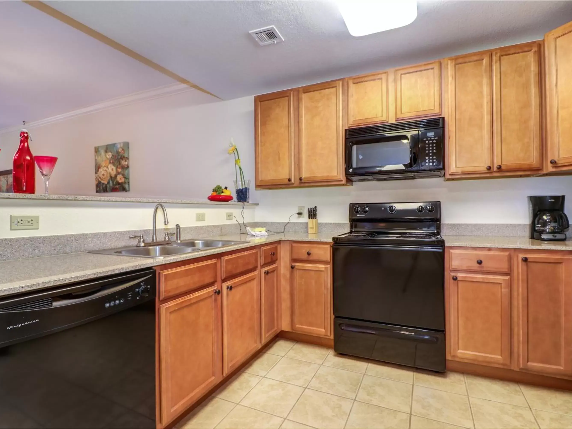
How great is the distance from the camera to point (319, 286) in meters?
2.31

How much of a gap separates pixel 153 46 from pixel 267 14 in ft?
3.00

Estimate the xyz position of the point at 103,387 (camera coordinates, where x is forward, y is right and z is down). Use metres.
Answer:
(1.14, -0.71, 0.68)

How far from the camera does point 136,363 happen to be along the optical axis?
1259mm

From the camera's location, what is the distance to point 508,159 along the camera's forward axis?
6.52 ft

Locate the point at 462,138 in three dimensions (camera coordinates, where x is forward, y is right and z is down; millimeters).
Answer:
(2094, 1308, -562)

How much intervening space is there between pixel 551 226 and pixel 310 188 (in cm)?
190

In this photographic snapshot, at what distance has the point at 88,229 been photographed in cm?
166

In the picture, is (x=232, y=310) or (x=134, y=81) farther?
(x=134, y=81)

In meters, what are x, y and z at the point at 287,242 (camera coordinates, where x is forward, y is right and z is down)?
(2.43, 0.02, 0.24)

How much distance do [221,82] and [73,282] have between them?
2295 millimetres

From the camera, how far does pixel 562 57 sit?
1767mm

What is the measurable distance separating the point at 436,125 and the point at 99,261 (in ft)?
7.55

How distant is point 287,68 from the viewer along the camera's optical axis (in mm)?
2511

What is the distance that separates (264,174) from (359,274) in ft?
4.17

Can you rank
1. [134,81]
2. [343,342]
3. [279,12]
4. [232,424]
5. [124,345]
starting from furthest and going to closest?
1. [134,81]
2. [343,342]
3. [279,12]
4. [232,424]
5. [124,345]

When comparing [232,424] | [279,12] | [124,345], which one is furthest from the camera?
[279,12]

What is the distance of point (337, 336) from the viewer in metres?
2.21

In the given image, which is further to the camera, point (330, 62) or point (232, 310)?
point (330, 62)

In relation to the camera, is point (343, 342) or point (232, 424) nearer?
point (232, 424)

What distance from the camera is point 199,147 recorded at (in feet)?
11.3

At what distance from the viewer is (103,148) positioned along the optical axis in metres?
4.11

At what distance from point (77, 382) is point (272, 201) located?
7.44 ft
